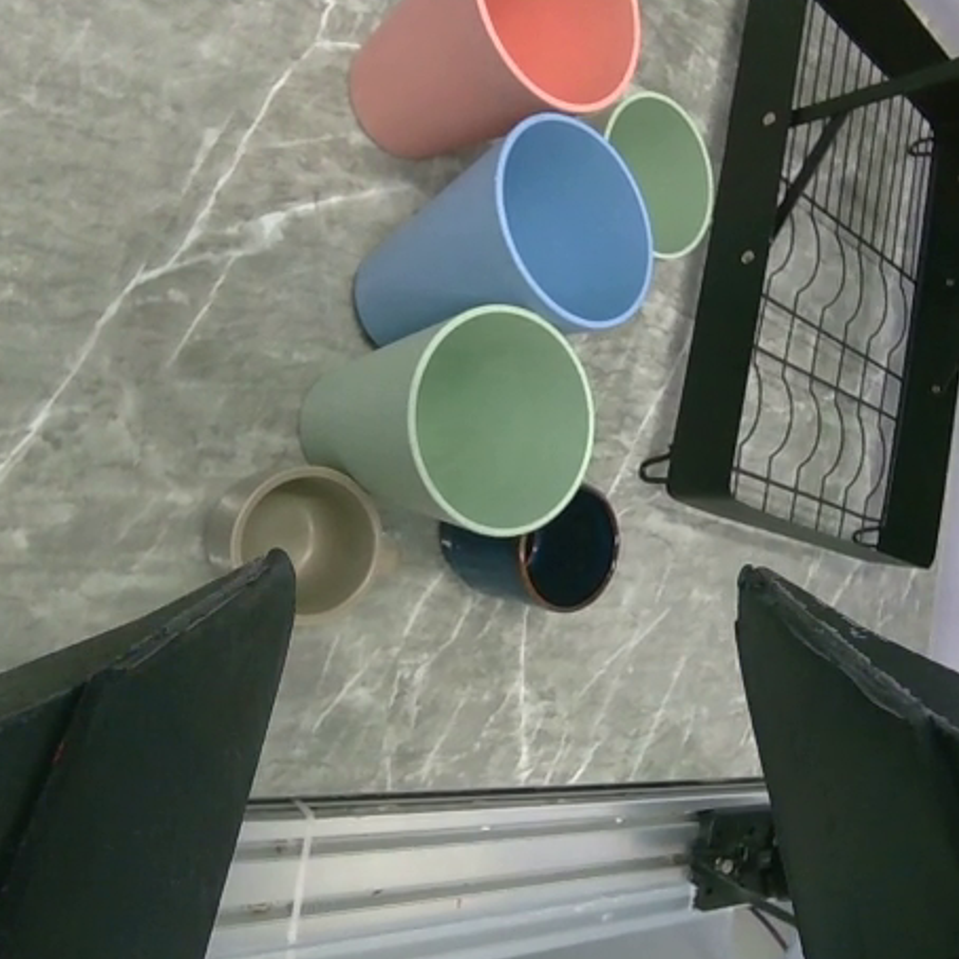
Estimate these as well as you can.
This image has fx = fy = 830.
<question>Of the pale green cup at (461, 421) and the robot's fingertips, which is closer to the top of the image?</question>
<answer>The pale green cup at (461, 421).</answer>
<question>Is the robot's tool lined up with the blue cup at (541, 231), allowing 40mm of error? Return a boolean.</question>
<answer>False</answer>
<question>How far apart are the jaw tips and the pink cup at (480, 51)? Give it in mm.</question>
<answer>250mm.</answer>
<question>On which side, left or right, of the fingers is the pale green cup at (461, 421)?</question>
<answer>Left.</answer>
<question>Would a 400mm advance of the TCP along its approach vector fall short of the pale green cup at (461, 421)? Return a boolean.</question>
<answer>False</answer>
